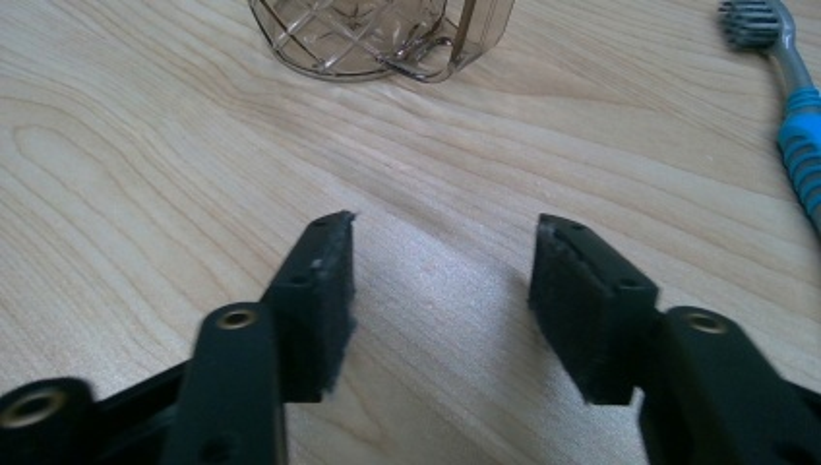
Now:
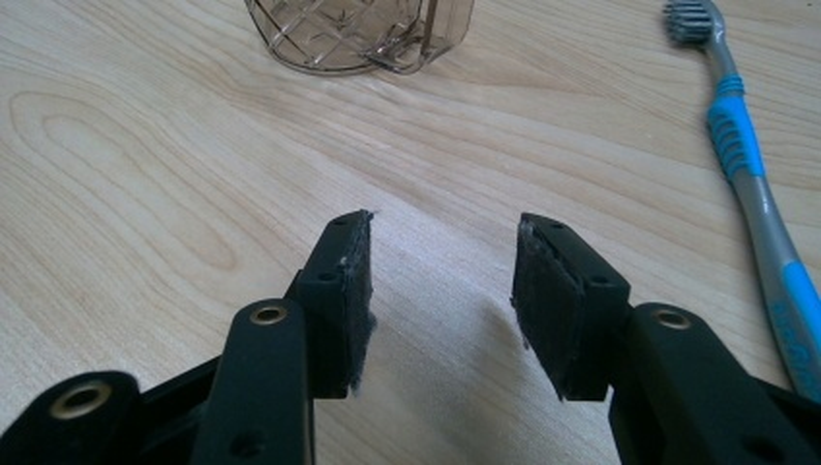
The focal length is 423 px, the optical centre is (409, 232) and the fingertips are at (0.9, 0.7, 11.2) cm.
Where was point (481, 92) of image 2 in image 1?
[514, 102]
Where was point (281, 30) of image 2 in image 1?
[287, 28]
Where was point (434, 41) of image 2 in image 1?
[468, 47]
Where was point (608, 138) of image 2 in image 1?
[663, 160]
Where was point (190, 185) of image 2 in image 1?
[181, 211]
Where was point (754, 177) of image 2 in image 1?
out of view
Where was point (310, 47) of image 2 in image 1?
[319, 48]
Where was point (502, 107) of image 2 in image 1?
[539, 121]
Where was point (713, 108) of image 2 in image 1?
[786, 127]
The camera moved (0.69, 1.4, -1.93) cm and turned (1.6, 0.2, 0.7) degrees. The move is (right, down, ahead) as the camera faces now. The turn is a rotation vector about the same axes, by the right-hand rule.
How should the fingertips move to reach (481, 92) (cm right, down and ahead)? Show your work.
In image 1: (514, 102)
Lens distortion: small
Corrected for the turn = (514, 102) rotated by (-1.6, -0.2, -0.7) degrees = (510, 114)
Disparity in x = 510 − 481 = 29 px
Pixels from centre = 510 − 409 = 101 px
Depth = (focal length × move right − pixels from centre × move ahead) / disparity = (423 × 0.69 − 101 × (-1.93)) / 29 = (291.87 − (-194.93)) / 29 = 486.8 / 29 = 16.8 cm
Right of the camera = (x − centre x) × depth / focal length = (481 − 409) × 16.8 / 423 = 2.9 cm
Down from the camera = (y − centre y) × depth / focal length = (92 − 232) × 16.8 / 423 = -5.6 cm
Offset = (right, down, depth) − fingertips = (2.9, -5.6, 16.8) − (0.9, 0.7, 11.2) = (2.0, -6.3, 5.6) cm
Would closing now pinch that exact spot? no
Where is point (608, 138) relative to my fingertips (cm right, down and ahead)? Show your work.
In image 1: (663, 160)
Lens distortion: small
Corrected for the turn = (663, 160) rotated by (-1.6, -0.2, -0.7) degrees = (659, 169)
Disparity in x = 659 − 608 = 51 px
Pixels from centre = 659 − 409 = 250 px
Depth = (focal length × move right − pixels from centre × move ahead) / disparity = (423 × 0.69 − 250 × (-1.93)) / 51 = (291.87 − (-482.5)) / 51 = 774.37 / 51 = 15.2 cm
Right of the camera = (x − centre x) × depth / focal length = (608 − 409) × 15.2 / 423 = 7.2 cm
Down from the camera = (y − centre y) × depth / focal length = (138 − 232) × 15.2 / 423 = -3.4 cm
Offset = (right, down, depth) − fingertips = (7.2, -3.4, 15.2) − (0.9, 0.7, 11.2) = (6.3, -4.1, 4.0) cm
Would closing now pinch that exact spot? no
